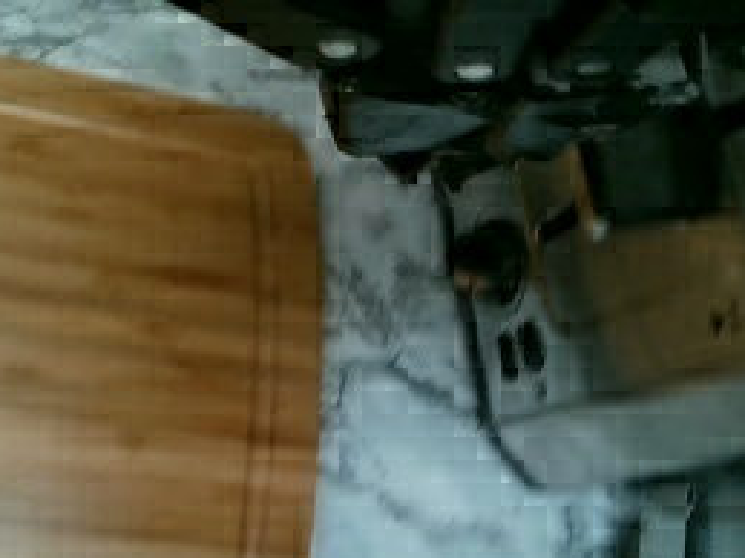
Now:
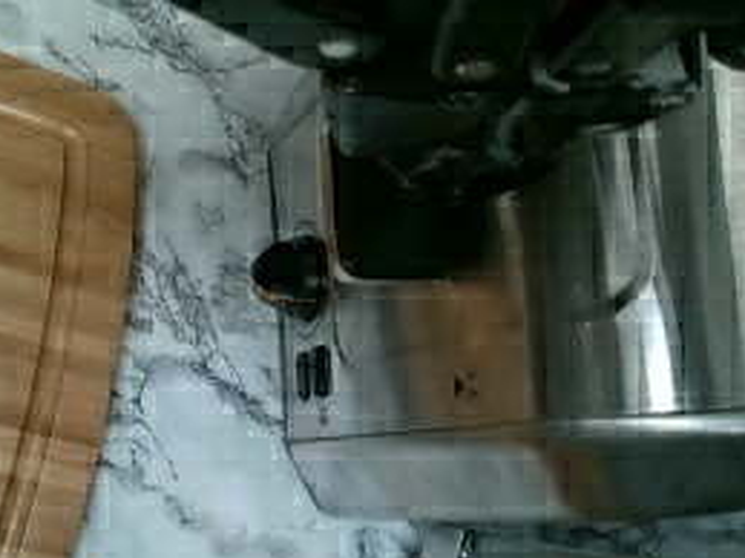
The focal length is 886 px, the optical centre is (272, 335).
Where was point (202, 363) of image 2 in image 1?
[391, 364]
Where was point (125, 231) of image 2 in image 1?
[311, 246]
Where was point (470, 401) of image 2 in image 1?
[733, 335]
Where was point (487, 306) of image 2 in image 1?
[742, 237]
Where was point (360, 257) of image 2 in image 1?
[613, 208]
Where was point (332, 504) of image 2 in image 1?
[547, 481]
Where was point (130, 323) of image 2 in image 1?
[323, 333]
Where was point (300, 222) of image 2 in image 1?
[481, 211]
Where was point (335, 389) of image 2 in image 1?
[549, 361]
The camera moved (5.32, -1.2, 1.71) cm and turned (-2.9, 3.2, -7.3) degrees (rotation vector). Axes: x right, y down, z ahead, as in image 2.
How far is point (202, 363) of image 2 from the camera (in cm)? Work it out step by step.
Same point in image 1: (391, 364)
Lens distortion: small
Without the rotation = (391, 364) rotated by (2.9, -3.2, 7.3) degrees = (339, 331)
Shift in x = 339 − 202 = 137 px
Pixels from centre = 339 − 272 = 67 px
Depth = (focal length × move right − pixels from centre × move ahead) / shift = (886 × 5.32 − 67 × 1.71) / 137 = (4713.52 − 114.57) / 137 = 4598.95 / 137 = 33.6 cm
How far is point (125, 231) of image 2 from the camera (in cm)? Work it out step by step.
Same point in image 1: (311, 246)
Lens distortion: small
Without the rotation = (311, 246) rotated by (2.9, -3.2, 7.3) degrees = (276, 203)
Shift in x = 276 − 125 = 151 px
Pixels from centre = 276 − 272 = 4 px
Depth = (focal length × move right − pixels from centre × move ahead) / shift = (886 × 5.32 − 4 × 1.71) / 151 = (4713.52 − 6.84) / 151 = 4706.68 / 151 = 31.2 cm
